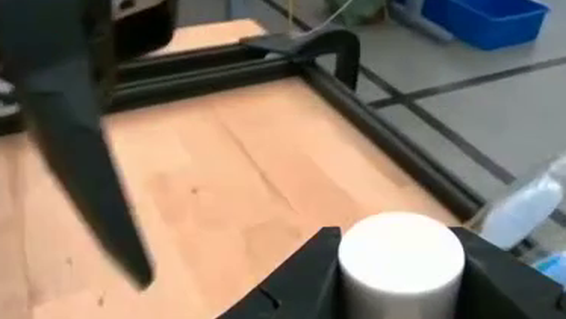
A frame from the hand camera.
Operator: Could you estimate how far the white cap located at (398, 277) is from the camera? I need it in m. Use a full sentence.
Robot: The white cap located at (398, 277) sits 0.080 metres from the camera.
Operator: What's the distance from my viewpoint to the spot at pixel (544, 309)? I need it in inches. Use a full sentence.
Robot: From the lens, the spot at pixel (544, 309) is about 2.5 inches away.
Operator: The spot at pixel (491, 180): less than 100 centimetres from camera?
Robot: nope
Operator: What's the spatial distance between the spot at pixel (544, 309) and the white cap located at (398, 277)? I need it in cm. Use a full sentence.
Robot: A string stretched from the spot at pixel (544, 309) to the white cap located at (398, 277) would measure 2.4 centimetres.
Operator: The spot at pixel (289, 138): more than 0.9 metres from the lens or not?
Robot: nope
